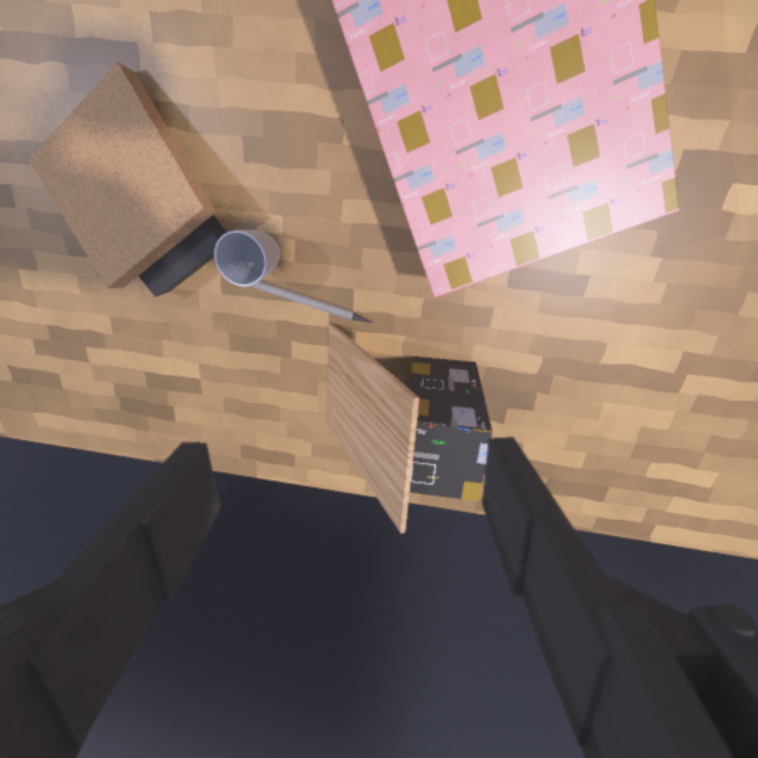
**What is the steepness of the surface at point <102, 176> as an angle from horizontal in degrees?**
13

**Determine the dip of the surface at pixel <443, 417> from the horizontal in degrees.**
90

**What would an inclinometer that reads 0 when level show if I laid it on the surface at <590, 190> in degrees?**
0

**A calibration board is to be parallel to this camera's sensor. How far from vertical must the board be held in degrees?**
65

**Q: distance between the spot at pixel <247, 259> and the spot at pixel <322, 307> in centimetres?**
9.0

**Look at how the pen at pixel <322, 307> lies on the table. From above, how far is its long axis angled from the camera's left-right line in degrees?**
17

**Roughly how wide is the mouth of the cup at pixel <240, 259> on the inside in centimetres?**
4.6

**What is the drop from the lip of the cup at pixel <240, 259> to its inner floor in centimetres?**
4.6

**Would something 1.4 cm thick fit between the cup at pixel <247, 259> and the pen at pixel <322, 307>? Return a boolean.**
False

